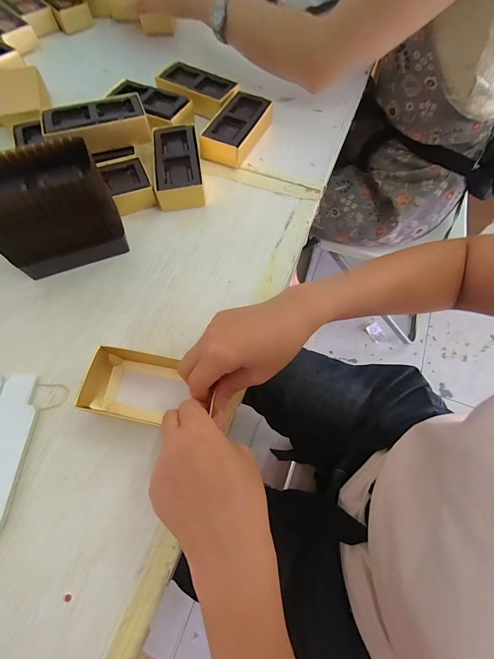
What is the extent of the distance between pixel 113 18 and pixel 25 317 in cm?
61.4

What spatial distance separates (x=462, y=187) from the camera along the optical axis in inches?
24.02

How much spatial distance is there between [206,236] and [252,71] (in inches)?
12.68

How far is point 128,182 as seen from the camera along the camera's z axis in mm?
374

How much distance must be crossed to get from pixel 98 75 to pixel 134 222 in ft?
1.249

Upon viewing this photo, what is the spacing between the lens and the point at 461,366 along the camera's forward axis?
1.072 m

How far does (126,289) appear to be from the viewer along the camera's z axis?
13.09 inches

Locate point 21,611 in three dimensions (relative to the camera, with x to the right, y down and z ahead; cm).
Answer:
(-16.0, 20.0, 21.9)

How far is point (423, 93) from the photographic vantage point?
0.505 m

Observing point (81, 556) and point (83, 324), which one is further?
point (83, 324)

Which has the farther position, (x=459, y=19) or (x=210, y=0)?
(x=210, y=0)

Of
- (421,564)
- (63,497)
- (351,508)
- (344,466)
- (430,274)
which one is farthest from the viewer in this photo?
(344,466)

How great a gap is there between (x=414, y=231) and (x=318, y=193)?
381 mm

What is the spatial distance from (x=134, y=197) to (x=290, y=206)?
19.3 centimetres

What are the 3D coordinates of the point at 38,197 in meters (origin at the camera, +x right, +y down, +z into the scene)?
(-0.176, -0.112, 0.261)

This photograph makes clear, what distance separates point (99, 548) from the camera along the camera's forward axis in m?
0.235

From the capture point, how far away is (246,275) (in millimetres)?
343

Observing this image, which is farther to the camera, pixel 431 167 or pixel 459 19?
pixel 431 167

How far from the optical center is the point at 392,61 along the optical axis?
0.490 m

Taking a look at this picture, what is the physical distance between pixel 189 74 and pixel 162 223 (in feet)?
0.897

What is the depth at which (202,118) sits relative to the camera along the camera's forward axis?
1.509ft

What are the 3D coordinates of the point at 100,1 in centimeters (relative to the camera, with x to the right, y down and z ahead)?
(-26.8, -60.0, 56.3)

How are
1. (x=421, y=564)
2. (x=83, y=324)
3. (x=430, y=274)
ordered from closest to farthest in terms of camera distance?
1. (x=421, y=564)
2. (x=430, y=274)
3. (x=83, y=324)
